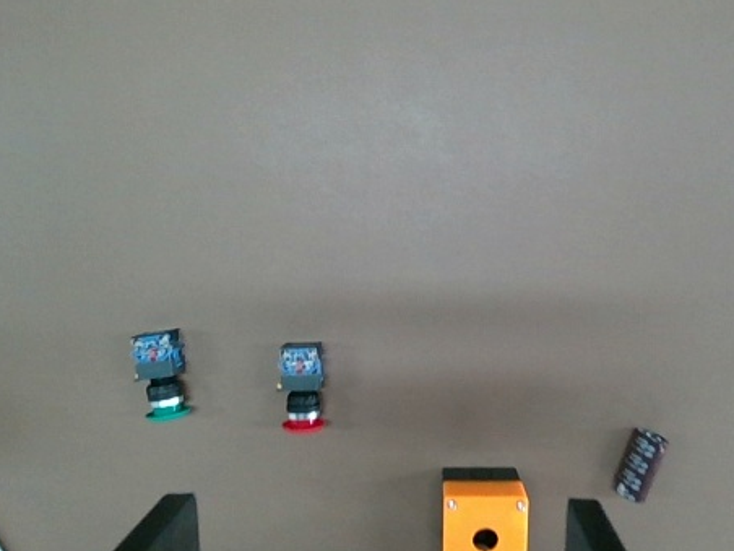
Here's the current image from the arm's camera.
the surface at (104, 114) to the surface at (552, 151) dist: 16 in
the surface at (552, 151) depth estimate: 21 in
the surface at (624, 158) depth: 21 in
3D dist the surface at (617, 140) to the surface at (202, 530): 21 in
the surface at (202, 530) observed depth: 24 in
